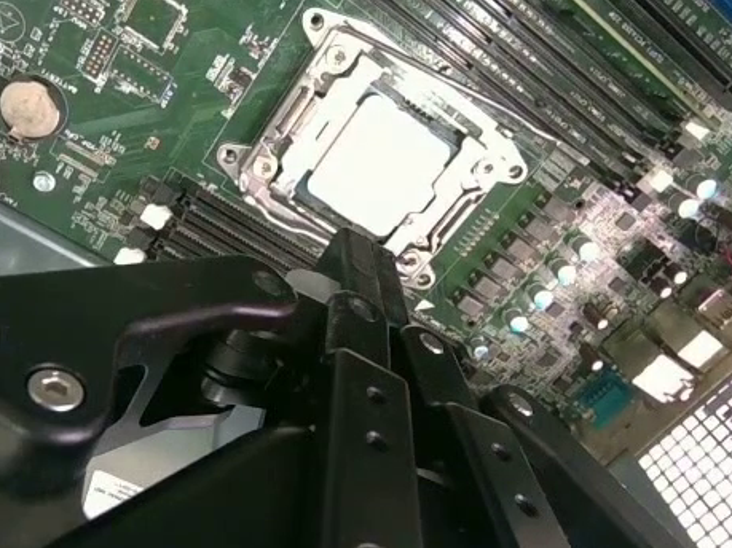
Q1. When you look at this photo, can you tell me which of the two, the motherboard at 94,64 or the spot at 511,188, is positioned farther away from the camera that took it? Tell me briefly.
A1. The spot at 511,188 is further away.

Q2. Determine whether the spot at 402,113 or the spot at 476,252 is closer to the camera. Tell me briefly.
A2. Should be the spot at 402,113.

Q3. Check whether the spot at 429,88 lies at a greater depth than the spot at 442,520. Answer yes or no.
A3. yes

Q4. Between the spot at 147,0 and the spot at 402,113, what's the distance? Tell me briefly.
A4. Around 0.095 meters, point to point.

Q5. Say how far the spot at 429,88 is from the motherboard at 94,64. Tell me briefly.
A5. It's about 0.119 meters.

Q6. Let me know the depth of the spot at 147,0. Tell me briefly.
A6. I'd say 0.209 meters.

Q7. how far away is the spot at 118,148 from the camera in this shot
Tell me briefly.
A7. Estimated at 0.229 meters.

